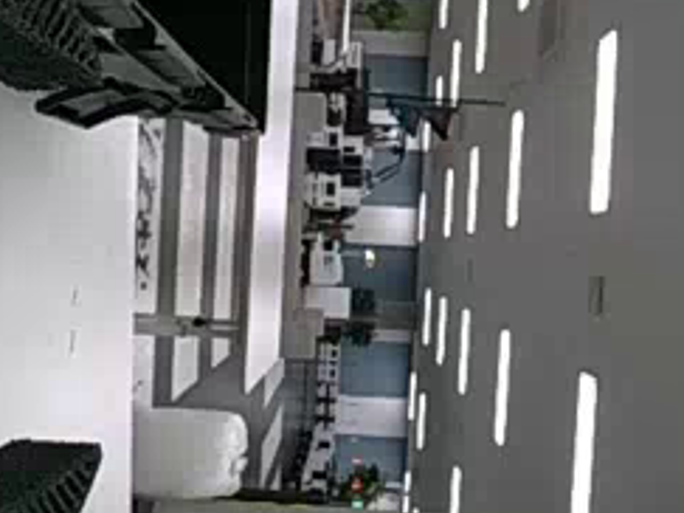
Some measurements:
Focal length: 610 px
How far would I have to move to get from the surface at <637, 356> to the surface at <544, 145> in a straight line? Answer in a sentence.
The surface at <637, 356> and the surface at <544, 145> are 2.75 metres apart.

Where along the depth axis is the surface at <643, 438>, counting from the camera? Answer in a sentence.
From the lens, the surface at <643, 438> is about 3.53 metres away.

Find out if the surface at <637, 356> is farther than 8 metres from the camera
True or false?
False

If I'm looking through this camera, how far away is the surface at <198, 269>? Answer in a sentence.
The surface at <198, 269> is at a depth of 3.70 metres.

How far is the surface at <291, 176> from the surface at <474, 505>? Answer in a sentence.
The direct distance between the surface at <291, 176> and the surface at <474, 505> works out to 4.81 metres.

